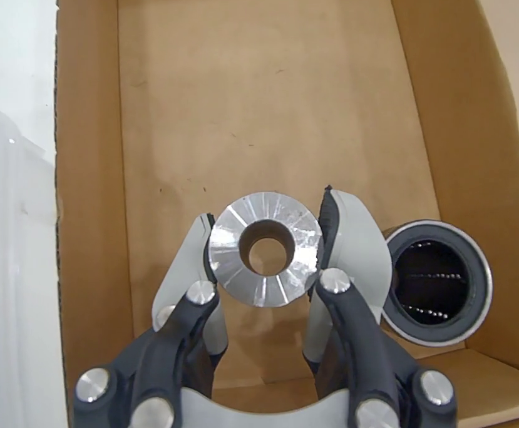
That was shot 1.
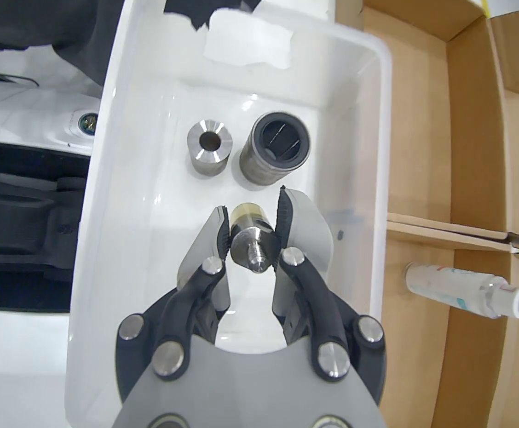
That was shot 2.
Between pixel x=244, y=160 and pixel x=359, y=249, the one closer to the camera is pixel x=359, y=249.
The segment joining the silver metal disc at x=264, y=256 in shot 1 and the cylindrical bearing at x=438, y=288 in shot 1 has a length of 10 cm.
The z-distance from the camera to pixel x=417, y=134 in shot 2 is 29 cm.
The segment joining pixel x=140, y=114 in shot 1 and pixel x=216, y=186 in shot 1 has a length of 7 cm.
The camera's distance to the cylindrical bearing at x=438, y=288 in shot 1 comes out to 13 cm.
